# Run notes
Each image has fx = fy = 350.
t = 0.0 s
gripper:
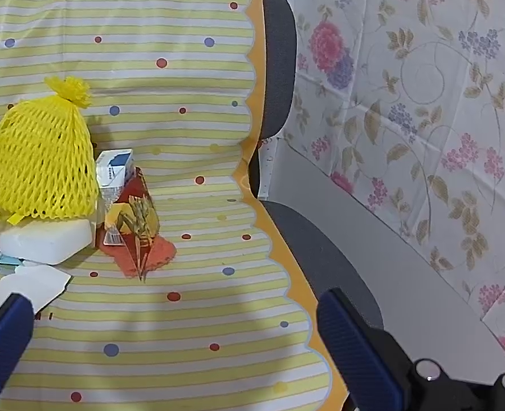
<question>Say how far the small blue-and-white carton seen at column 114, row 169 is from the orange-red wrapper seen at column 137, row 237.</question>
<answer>About 7.9 centimeters apart.</answer>
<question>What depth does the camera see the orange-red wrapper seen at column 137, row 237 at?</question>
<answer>That's 35.9 centimeters.</answer>
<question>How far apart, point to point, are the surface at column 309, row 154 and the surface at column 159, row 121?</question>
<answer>Best guess: 43.1 centimeters.</answer>
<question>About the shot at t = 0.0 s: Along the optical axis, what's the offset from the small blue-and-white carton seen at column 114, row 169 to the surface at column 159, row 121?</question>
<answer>About 13.1 centimeters.</answer>
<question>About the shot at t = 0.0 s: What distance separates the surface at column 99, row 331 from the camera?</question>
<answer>It's about 30.6 centimeters away.</answer>
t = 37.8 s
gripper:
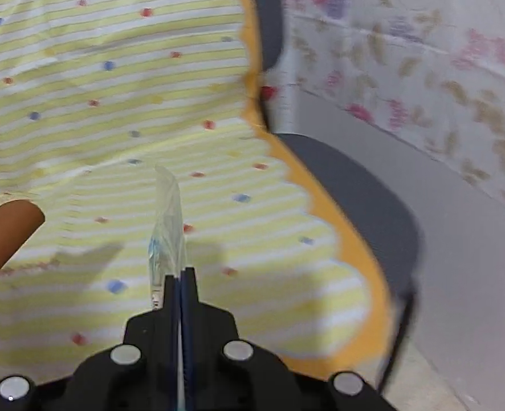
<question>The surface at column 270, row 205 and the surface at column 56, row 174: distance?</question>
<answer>I get 34.3 centimeters.</answer>
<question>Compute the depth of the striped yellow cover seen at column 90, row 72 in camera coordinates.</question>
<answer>Approximately 43.6 centimeters.</answer>
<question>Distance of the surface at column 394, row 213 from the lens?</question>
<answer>Maybe 35.2 centimeters.</answer>
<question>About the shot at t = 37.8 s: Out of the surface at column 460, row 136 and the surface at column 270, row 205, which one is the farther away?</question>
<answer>That would be the surface at column 460, row 136.</answer>
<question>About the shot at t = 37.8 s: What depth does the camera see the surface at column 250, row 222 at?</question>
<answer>About 36.1 centimeters from the camera.</answer>
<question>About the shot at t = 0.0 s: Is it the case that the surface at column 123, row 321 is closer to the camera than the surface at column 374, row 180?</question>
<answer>yes</answer>
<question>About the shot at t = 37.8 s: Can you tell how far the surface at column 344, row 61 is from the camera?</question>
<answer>It's about 66.8 centimeters away.</answer>
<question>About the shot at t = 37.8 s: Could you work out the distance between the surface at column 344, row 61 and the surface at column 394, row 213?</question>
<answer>Looks like 43.9 centimeters.</answer>
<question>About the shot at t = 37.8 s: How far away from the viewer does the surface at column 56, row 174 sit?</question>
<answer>It's roughly 48.6 centimeters from the lens.</answer>
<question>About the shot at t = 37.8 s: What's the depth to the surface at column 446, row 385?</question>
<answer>About 61.6 centimeters.</answer>
